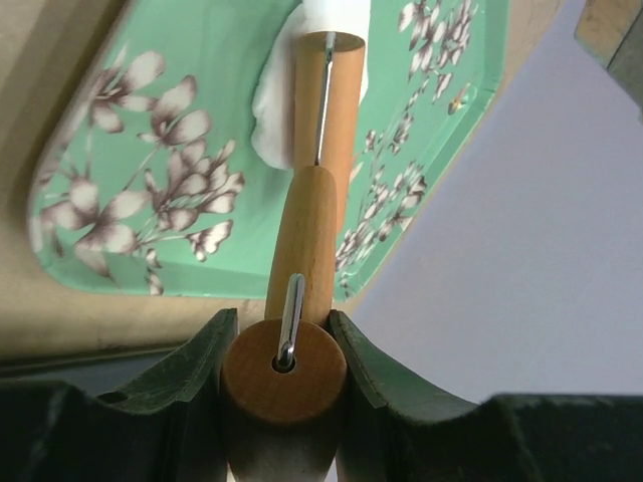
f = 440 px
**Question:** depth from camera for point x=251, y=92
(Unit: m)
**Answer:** 0.206 m

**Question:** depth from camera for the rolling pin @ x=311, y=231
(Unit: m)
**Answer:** 0.169 m

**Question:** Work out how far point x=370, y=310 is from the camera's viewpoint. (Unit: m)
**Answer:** 0.694 m

